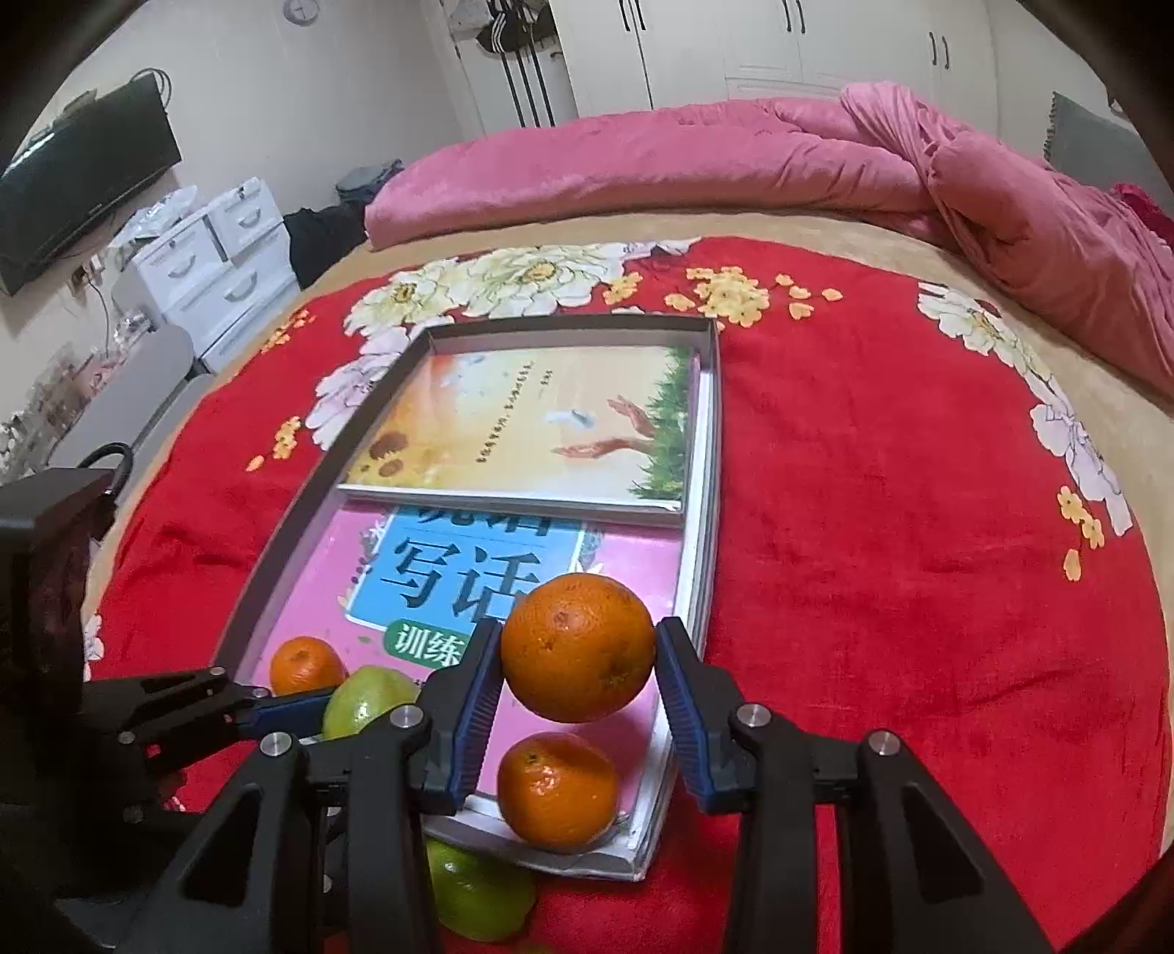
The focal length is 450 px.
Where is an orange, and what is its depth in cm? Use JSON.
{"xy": [577, 641], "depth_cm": 10.2}
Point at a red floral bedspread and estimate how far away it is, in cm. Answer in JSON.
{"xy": [935, 564], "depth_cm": 16.2}
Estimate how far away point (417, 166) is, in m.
0.62
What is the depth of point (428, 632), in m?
0.20
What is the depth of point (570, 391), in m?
0.27
